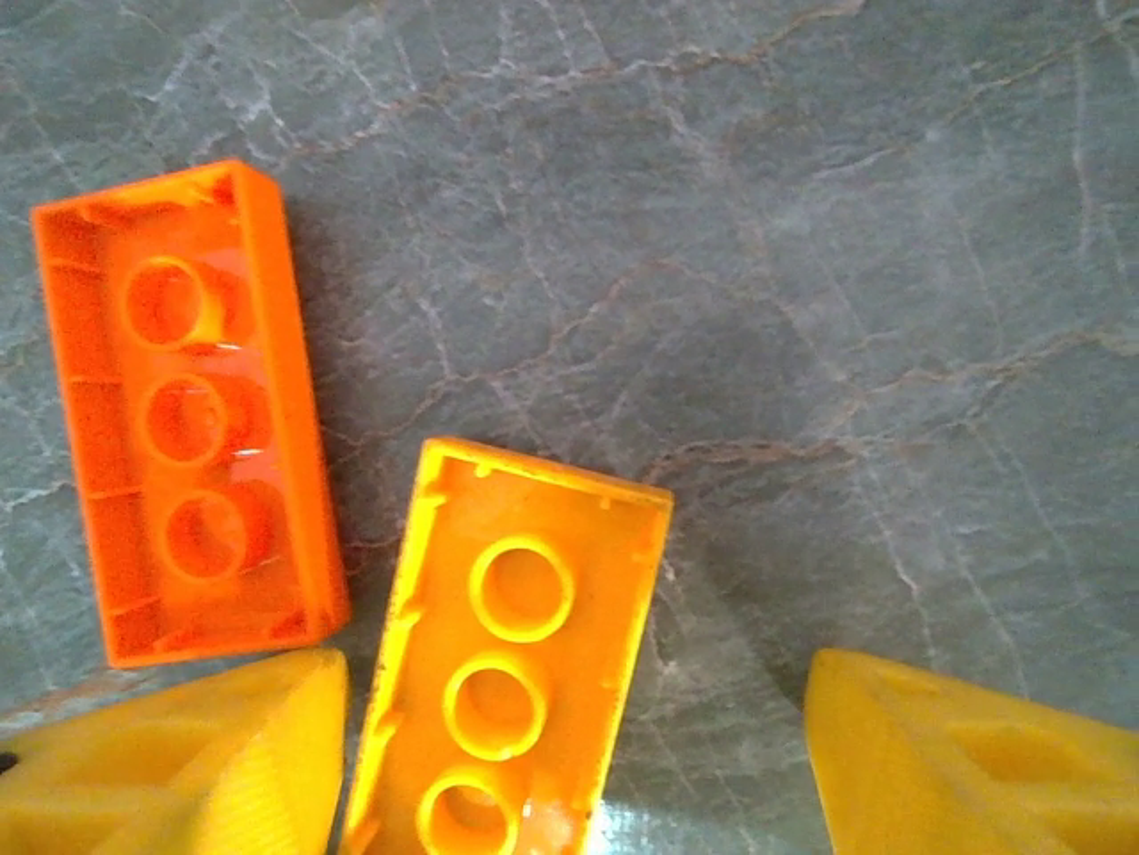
Query: Say the upturned orange brick @ (187, 410) is blown leftward. Does it drift toward the middle or the edge of the image?
Result: The edge
Query: If the upturned yellow brick @ (508, 651) were shoved sideways into the upturned orange brick @ (187, 410), which side of the upturned yellow brick @ (508, 651) would take the hit, left or right, as the camera sees it?
Result: Left
